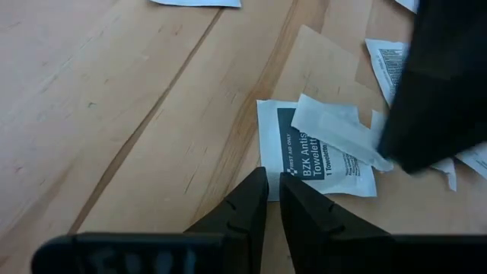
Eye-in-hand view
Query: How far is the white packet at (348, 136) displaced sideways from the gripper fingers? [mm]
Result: right by 38 mm
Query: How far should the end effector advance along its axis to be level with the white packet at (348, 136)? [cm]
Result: 1.3 cm
